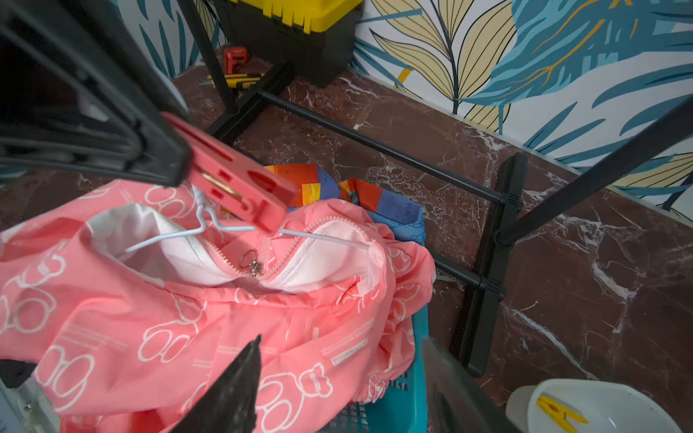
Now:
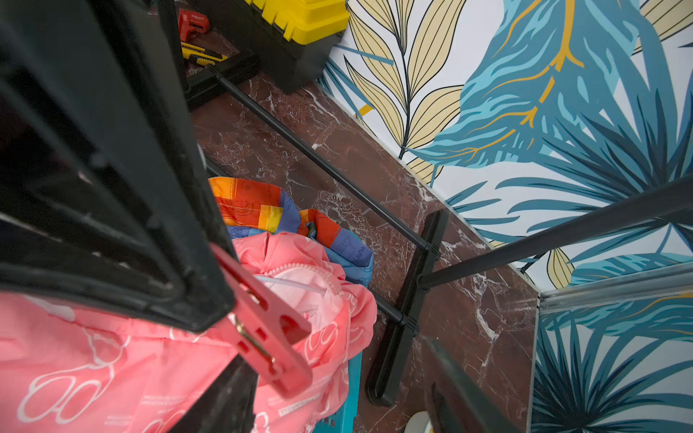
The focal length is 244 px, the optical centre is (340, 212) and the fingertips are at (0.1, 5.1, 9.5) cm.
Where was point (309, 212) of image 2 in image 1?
[349, 182]
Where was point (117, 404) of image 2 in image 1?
[199, 351]
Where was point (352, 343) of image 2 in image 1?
[410, 301]
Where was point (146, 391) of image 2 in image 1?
[220, 342]
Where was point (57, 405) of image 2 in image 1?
[161, 351]
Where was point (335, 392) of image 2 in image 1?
[398, 351]
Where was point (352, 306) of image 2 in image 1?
[403, 262]
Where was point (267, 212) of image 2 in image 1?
[308, 190]
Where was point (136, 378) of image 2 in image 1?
[211, 332]
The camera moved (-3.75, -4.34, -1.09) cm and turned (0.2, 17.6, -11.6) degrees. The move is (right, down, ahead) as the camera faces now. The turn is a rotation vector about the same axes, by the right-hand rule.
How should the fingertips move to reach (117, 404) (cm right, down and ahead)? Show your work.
In image 1: (199, 351)
Lens distortion: small
Without the rotation = (199, 351) rotated by (-0.2, -17.6, 11.6) degrees = (34, 345)
Shift in x = 34 - 117 = -83 px
Pixels from centre = 34 - 340 = -306 px
Depth = (focal length × move right - pixels from centre × move ahead) / shift = (244 × (-3.75) - (-306) × (-1.09)) / (-83) = (-915 - 333.54) / (-83) = -1248.54 / (-83) = 15.0 cm
Right of the camera ≈ -13.8 cm
Down from the camera ≈ 11.0 cm
From the fingertips = (right, down, depth) - fingertips = (-13.8, 11.0, 15.0) - (0.1, 5.1, 9.5) = (-13.9, 5.9, 5.5) cm
If I closed now, would that point be between the fingertips? no
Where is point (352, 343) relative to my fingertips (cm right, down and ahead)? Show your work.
In image 1: (410, 301)
Lens distortion: small
Without the rotation = (410, 301) rotated by (-0.2, -17.6, 11.6) degrees = (315, 304)
Shift in y = 304 - 343 = -39 px
Pixels from centre = 304 - 212 = 92 px
Depth = (focal length × move down - pixels from centre × move ahead) / shift = (244 × (-4.34) - 92 × (-1.09)) / (-39) = (-1058.96 - (-100.28)) / (-39) = -958.68 / (-39) = 24.6 cm
Right of the camera ≈ 1.3 cm
Down from the camera ≈ 12.3 cm
From the fingertips = (right, down, depth) - fingertips = (1.3, 12.3, 24.6) - (0.1, 5.1, 9.5) = (1.2, 7.2, 15.1) cm
If I closed now, would that point be between the fingertips? no
